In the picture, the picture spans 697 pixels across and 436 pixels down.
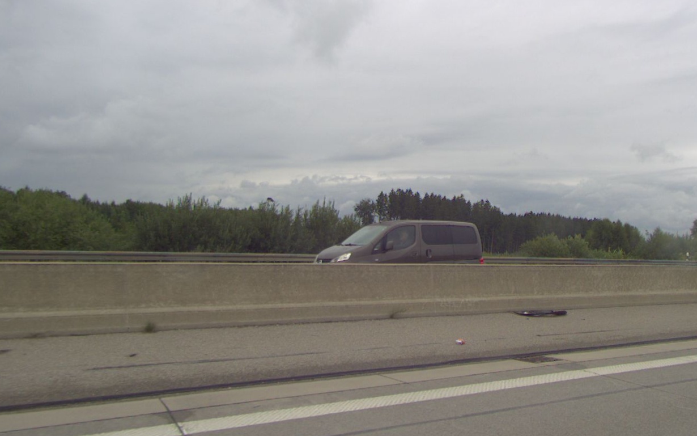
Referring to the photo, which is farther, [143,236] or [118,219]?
[118,219]

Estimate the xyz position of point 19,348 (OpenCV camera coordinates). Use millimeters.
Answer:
(-3746, 1438, 6579)

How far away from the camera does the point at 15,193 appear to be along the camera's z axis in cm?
4533

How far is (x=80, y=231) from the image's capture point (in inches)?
1621

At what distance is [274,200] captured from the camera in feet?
171

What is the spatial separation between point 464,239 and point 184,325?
323 inches

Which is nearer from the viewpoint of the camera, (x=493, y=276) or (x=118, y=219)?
(x=493, y=276)

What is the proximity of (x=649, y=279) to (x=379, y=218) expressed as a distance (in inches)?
1783

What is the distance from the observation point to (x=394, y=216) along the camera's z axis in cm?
5922

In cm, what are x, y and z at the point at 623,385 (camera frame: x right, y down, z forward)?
(301, 177, 584)

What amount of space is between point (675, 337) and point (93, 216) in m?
45.3

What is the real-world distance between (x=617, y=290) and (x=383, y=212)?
45.8 meters

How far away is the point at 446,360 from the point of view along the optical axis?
7.19 metres

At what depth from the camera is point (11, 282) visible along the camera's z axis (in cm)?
714

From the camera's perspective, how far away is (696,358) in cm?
733

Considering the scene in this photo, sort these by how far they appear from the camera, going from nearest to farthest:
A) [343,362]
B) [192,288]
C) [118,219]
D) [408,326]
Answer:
[343,362] < [192,288] < [408,326] < [118,219]

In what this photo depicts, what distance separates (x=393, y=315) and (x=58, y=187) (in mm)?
44332

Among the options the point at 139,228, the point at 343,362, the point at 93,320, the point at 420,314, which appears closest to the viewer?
the point at 343,362

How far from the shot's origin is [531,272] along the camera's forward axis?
36.5ft

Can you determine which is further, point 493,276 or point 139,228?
point 139,228

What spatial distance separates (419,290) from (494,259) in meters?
1.92

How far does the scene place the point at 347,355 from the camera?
7.10 meters

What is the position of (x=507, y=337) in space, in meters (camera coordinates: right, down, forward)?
(2.49, 1.78, 8.49)
